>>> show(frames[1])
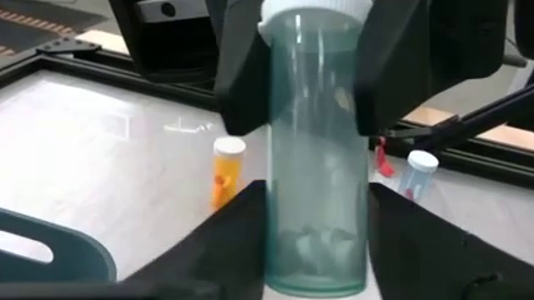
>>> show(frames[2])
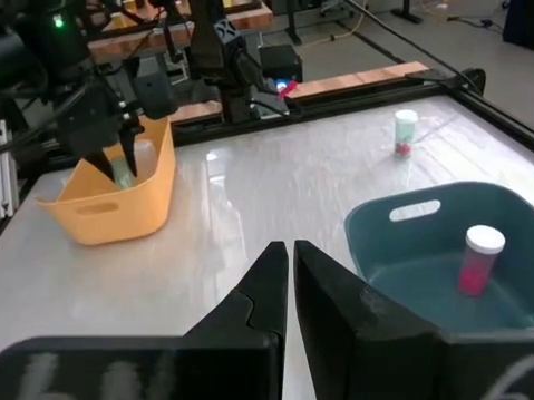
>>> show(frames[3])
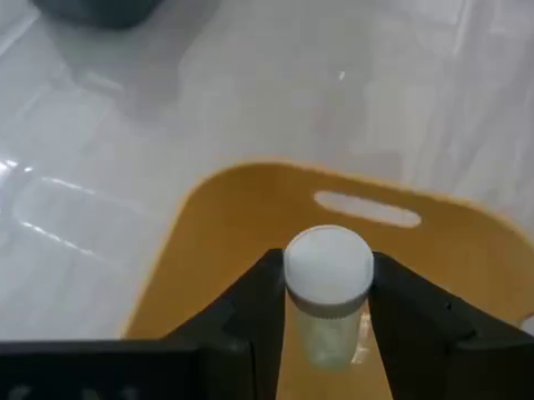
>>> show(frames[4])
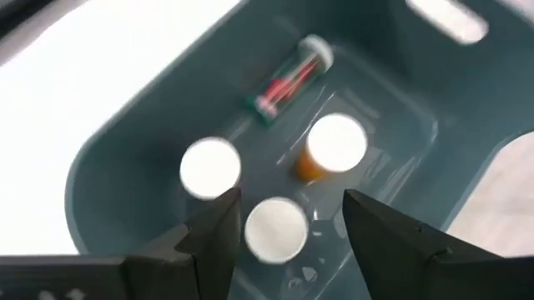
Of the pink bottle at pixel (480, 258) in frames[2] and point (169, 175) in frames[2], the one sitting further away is point (169, 175) in frames[2].
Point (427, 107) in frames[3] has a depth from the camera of 26 centimeters.
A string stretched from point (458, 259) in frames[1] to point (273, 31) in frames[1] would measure 6 centimeters.
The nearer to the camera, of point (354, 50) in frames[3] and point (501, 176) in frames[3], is point (501, 176) in frames[3].
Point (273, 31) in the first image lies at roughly 9 centimeters from the camera.
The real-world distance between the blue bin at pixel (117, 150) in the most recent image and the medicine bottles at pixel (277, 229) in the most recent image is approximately 7 centimeters.
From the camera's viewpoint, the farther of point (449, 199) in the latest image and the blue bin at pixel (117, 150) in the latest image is point (449, 199) in the latest image.
